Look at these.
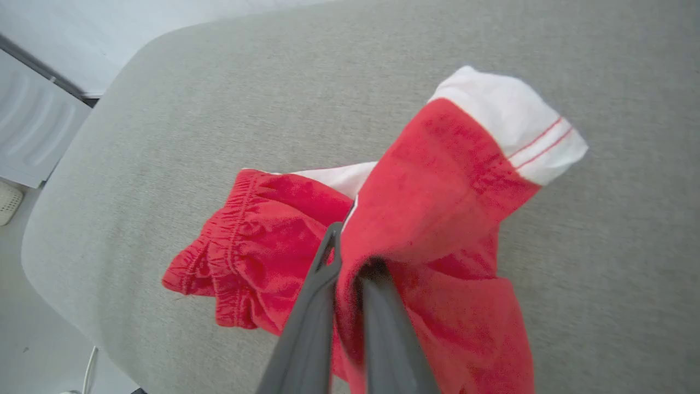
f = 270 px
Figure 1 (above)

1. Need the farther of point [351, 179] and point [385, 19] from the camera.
point [385, 19]
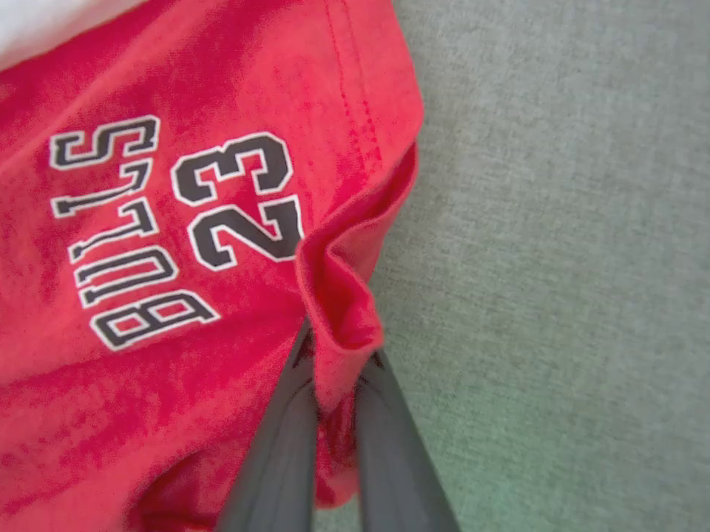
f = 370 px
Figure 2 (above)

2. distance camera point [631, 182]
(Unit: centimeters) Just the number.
10.9
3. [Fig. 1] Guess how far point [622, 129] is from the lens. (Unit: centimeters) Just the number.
16.3
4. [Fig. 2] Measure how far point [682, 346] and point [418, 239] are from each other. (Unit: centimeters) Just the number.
7.9
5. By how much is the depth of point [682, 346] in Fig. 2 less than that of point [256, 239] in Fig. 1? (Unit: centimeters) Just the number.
6.6
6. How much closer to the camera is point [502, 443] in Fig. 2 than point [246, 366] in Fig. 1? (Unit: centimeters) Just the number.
8.6
